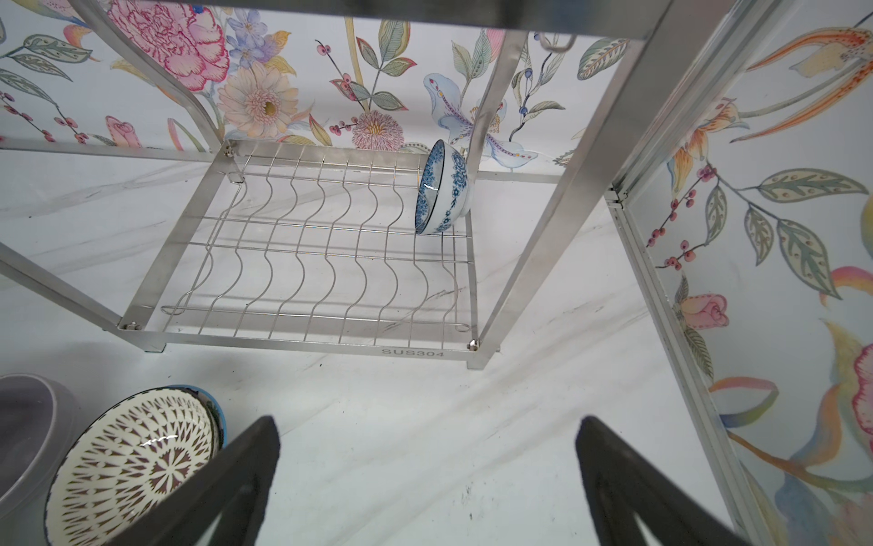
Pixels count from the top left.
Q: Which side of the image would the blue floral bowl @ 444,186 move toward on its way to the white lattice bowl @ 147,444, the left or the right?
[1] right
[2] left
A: 2
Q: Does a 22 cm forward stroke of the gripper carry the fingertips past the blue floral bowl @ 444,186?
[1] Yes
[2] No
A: 2
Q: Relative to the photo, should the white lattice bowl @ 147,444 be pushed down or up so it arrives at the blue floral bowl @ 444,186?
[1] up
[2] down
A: 1
